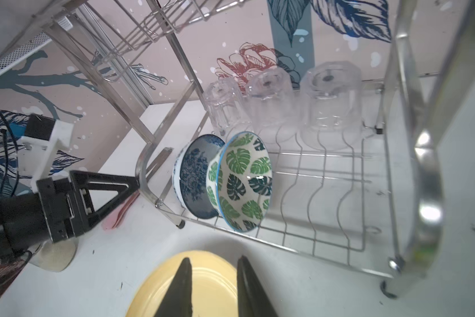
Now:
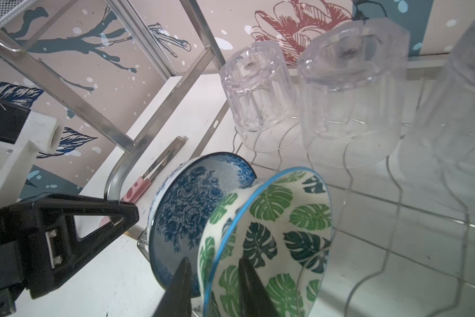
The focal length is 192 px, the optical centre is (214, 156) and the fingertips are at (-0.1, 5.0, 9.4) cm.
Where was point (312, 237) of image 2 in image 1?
[263, 178]
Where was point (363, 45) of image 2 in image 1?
[274, 79]
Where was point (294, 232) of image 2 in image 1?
[253, 178]
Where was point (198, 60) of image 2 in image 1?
[187, 90]
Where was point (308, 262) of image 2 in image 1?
[262, 191]
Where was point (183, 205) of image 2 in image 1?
[187, 174]
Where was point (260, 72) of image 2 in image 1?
[226, 94]
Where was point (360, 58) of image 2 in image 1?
[272, 85]
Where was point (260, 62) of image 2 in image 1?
[225, 89]
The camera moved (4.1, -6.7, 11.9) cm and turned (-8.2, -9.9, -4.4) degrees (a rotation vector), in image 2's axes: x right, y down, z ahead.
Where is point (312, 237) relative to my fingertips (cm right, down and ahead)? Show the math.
In image 1: (263, 178)
Lens distortion: small
Without the rotation = (263, 178) rotated by (8.2, 9.9, 4.4) degrees = (299, 156)
Shift in y = 156 − 237 = -81 px
Pixels from centre = 156 − 156 = 0 px
Depth = (focal length × move down − pixels from centre × move ahead) / shift = (192 × (-6.7) − 0 × 11.9) / (-81) = (-1286.4 − 0) / (-81) = -1286.4 / (-81) = 15.9 cm
Right of the camera ≈ 8.1 cm
Down from the camera ≈ 6.3 cm
From the fingertips = (right, down, depth) − fingertips = (8.1, 6.3, 15.9) − (-0.1, 5.0, 9.4) = (8.2, 1.3, 6.5) cm
Between the fingers? no
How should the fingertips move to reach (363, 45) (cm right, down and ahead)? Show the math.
In image 1: (274, 79)
Lens distortion: small, but non-square pixels can throw off triangulation
Depth ≈ 13.5 cm
Right of the camera ≈ 10.5 cm
Down from the camera ≈ -7.4 cm
From the fingertips = (right, down, depth) − fingertips = (10.5, -7.4, 13.5) − (-0.1, 5.0, 9.4) = (10.6, -12.4, 4.1) cm
Between the fingers? no
